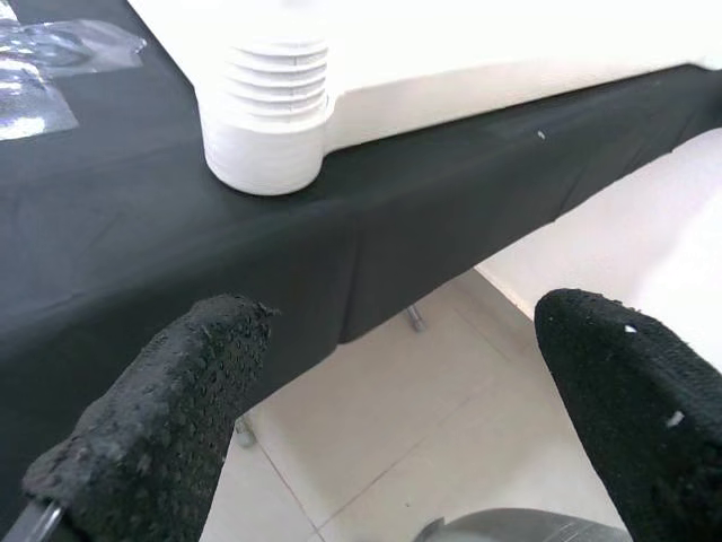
What distance separates the surface at (465, 386) from the camera? Give it in inches. Use a full sentence.
Seen from the camera, the surface at (465, 386) lies at a depth of 36.8 in.
Which is farther from the spot the photo was taken from, the surface at (586, 317) or the surface at (416, 506)? Use a full sentence.
Of the pair the surface at (586, 317) and the surface at (416, 506), the one farther out is the surface at (416, 506).
Give me the depth of the surface at (510, 461). Give it in inches. Use a full sentence.
From where the picture was taken, the surface at (510, 461) is about 33.9 in away.
How far away from the viewer does the surface at (554, 318) sit? Give it in inches. Use a full sentence.
The depth of the surface at (554, 318) is 3.7 in.
From this vantage point, how far off is the surface at (581, 192)? Give it in inches. Use a full sentence.
The surface at (581, 192) appears at a camera distance of 16.2 in.
